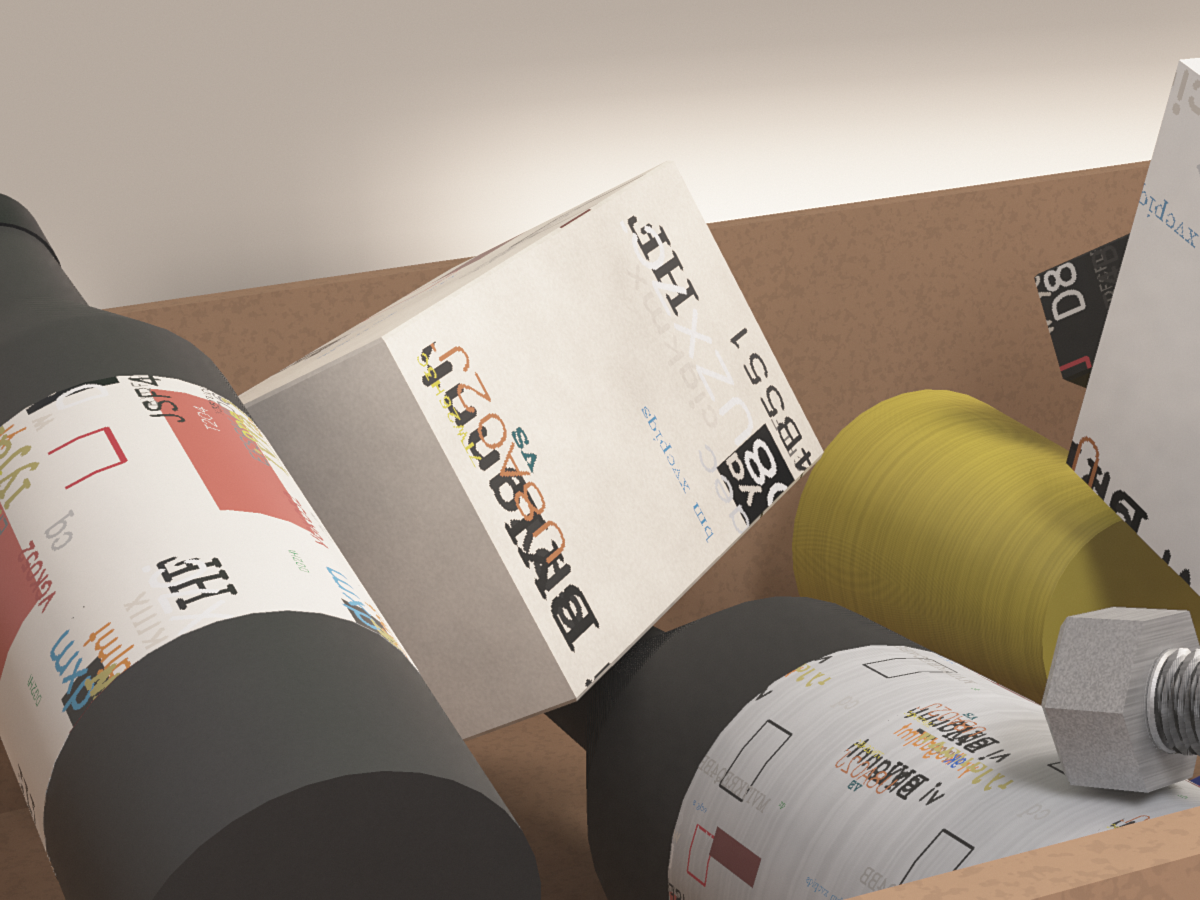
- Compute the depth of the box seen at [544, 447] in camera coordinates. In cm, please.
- That's 46.8 centimeters.
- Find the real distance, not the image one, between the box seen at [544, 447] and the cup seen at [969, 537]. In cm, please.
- Close to 14.5 centimeters.
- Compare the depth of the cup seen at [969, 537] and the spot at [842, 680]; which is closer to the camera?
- the spot at [842, 680]
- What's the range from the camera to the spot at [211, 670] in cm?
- It's about 34.0 centimeters away.
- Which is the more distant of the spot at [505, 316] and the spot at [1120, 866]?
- Looks like the spot at [505, 316].
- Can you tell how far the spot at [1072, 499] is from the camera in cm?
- Around 56.5 centimeters.
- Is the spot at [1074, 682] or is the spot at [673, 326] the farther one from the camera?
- That would be the spot at [673, 326].
